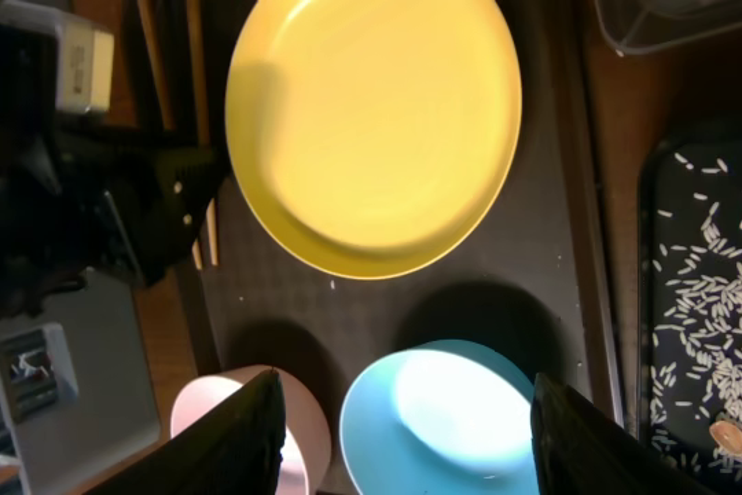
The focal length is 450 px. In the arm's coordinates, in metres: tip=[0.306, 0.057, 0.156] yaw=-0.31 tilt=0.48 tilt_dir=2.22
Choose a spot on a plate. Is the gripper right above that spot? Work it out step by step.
Plate: at (374, 91)
Going straight down, the gripper lands at: (521, 266)
Offset right in the image ≈ -0.086 m
Offset up in the image ≈ 0.096 m
Image right, in the arm's axes = (cos(yaw), sin(yaw)) = (cos(-0.31), sin(-0.31)) = (0.952, -0.305)
Image up, in the arm's axes = (-sin(yaw), cos(yaw)) = (0.305, 0.952)
Move = offset right × image right + offset up × image up = -0.086 × (0.952, -0.305) + 0.096 × (0.305, 0.952) = (-0.053, 0.118) m
Target = tip + move = (0.306, 0.057) + (-0.053, 0.118) = (0.253, 0.175) m
Length of the move = √((-0.053)² + 0.118²) = 0.129 m
Lined up (within 0.02 m)? 0.129 ≥ 0.02, so no
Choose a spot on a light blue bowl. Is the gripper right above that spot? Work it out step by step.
Light blue bowl: at (436, 431)
Going straight down, the gripper lands at: (521, 266)
Offset right in the image ≈ -0.046 m
Offset up in the image ≈ -0.107 m
Image right, in the arm's axes = (cos(yaw), sin(yaw)) = (cos(-0.31), sin(-0.31)) = (0.952, -0.305)
Image up, in the arm's axes = (-sin(yaw), cos(yaw)) = (0.305, 0.952)
Move = offset right × image right + offset up × image up = -0.046 × (0.952, -0.305) + (-0.107) × (0.305, 0.952) = (-0.076, -0.088) m
Target = tip + move = (0.306, 0.057) + (-0.076, -0.088) = (0.230, -0.031) m
Length of the move = √((-0.076)² + (-0.088)²) = 0.116 m
Lined up (within 0.02 m)? 0.116 ≥ 0.02, so no
